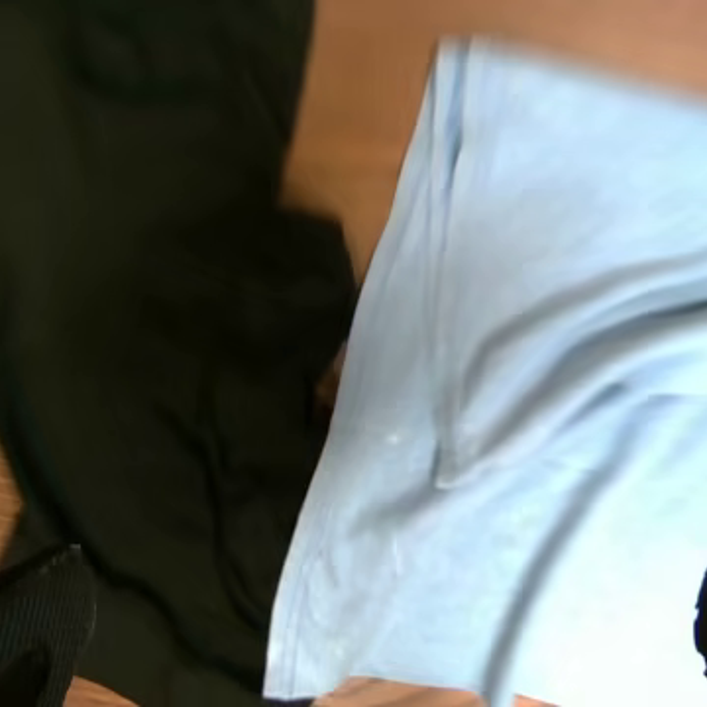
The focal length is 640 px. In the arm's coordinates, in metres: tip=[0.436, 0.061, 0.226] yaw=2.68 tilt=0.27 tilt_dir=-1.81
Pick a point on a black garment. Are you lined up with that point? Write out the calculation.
Black garment: pixel (142, 297)
Where the gripper would land: (426, 333)
Offset right in the image ≈ -0.132 m
Offset up in the image ≈ 0.019 m
Image right, in the arm's axes = (cos(yaw), sin(yaw)) = (cos(2.68), sin(2.68)) = (-0.895, 0.445)
Image up, in the arm's axes = (-sin(yaw), cos(yaw)) = (-0.445, -0.895)
Move = offset right · image right + offset up · image up = -0.132 · (-0.895, 0.445) + 0.019 · (-0.445, -0.895) = (0.110, -0.076) m
New position = tip + move = (0.436, 0.061) + (0.110, -0.076) = (0.546, -0.015) m
Length of the move = √(0.110² + (-0.076)²) = 0.134 m
Lined up (within 0.02 m)? 0.134 ≥ 0.02, so no
